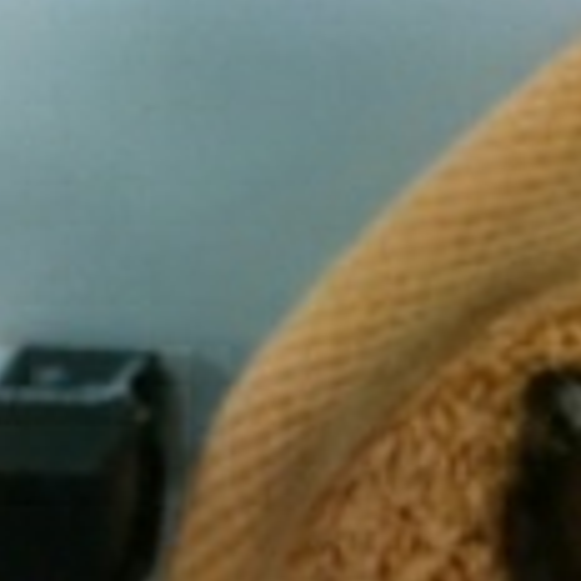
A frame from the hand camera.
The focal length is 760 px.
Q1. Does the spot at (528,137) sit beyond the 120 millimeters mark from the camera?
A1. Nope.

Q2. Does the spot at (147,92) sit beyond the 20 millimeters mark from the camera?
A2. Yep.

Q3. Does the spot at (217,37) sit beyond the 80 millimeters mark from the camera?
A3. Nope.

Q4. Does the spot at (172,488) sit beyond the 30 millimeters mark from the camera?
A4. Yep.

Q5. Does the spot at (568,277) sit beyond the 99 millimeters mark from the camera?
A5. Nope.

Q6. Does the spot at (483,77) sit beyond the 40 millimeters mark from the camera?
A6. Yep.

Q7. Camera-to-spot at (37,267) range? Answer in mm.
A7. 59 millimeters.

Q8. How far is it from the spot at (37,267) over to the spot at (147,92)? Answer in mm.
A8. 16 millimeters.

